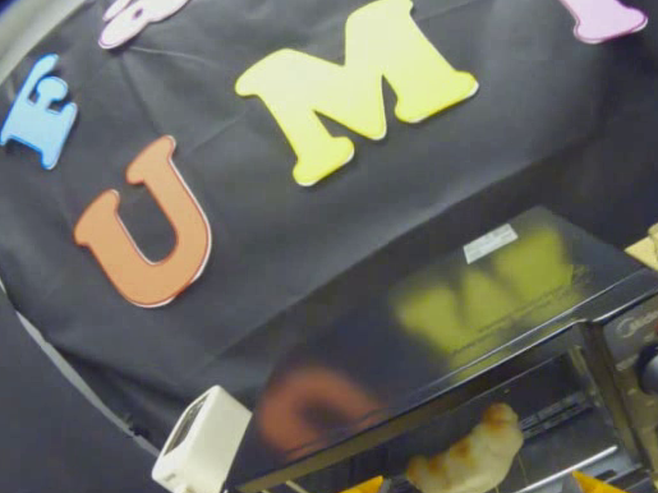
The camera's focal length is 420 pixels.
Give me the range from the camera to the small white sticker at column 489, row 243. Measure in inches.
14.2 in, roughly.
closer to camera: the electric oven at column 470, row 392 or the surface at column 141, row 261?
Closer: the electric oven at column 470, row 392
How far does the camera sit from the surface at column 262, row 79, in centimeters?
Looks like 68.8 cm.
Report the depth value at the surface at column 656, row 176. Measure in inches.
The depth is 21.4 in.
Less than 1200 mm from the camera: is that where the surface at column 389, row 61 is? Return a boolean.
true
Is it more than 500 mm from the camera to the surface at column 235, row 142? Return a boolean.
true
